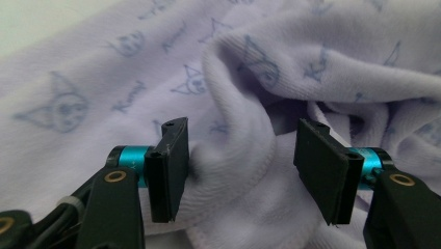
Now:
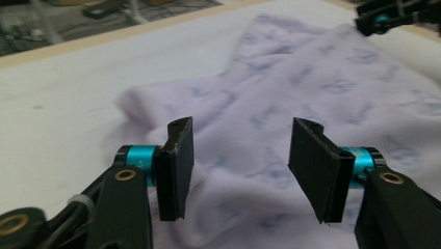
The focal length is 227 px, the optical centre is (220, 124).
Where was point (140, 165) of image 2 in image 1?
on the gripper
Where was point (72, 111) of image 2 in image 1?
out of view
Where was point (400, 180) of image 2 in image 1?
on the gripper
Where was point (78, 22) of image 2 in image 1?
out of view
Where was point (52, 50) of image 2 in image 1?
out of view
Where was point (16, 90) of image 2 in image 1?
out of view
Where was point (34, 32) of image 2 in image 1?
out of view
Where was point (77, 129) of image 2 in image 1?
out of view
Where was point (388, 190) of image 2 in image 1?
on the gripper
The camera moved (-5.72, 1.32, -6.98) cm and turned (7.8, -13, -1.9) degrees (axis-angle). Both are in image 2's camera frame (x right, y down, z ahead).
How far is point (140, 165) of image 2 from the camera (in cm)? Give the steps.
Match in image 1: it moves with the camera, so can't triangulate
Depth by eye ~ 7.6 cm
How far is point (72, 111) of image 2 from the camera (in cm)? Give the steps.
Match in image 1: out of view, so can't triangulate
Depth by eye ~ 21.3 cm
